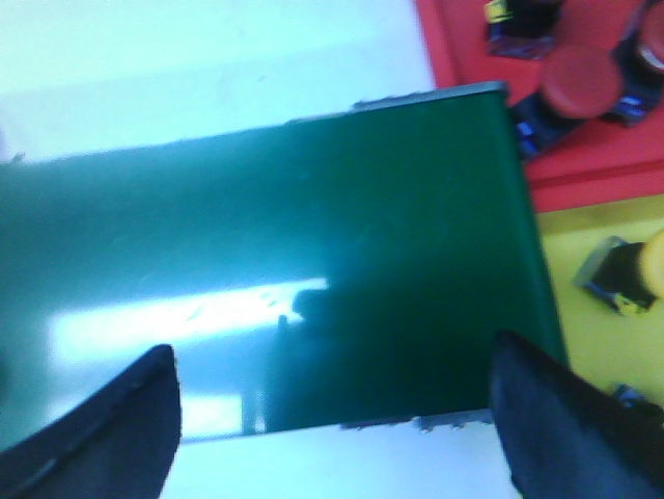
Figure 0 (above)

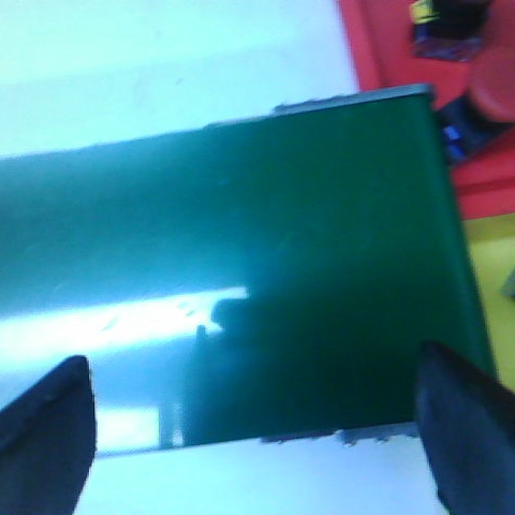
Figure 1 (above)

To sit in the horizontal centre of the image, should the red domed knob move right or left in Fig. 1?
left
